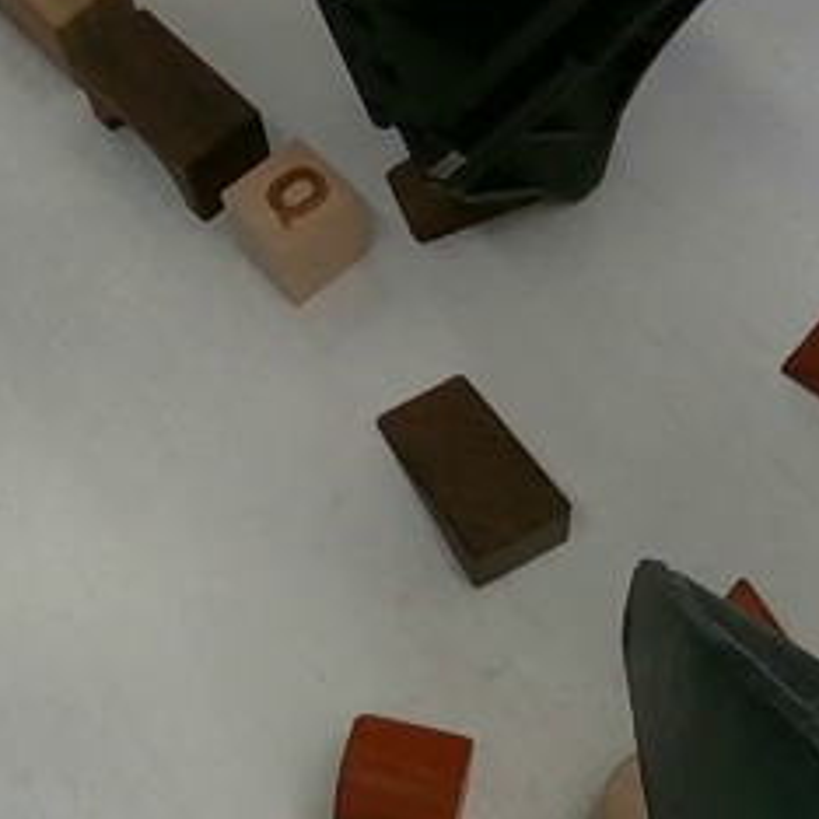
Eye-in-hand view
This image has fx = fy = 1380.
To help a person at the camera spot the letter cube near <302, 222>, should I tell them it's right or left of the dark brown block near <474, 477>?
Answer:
left
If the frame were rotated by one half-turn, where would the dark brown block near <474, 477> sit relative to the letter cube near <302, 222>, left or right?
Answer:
left
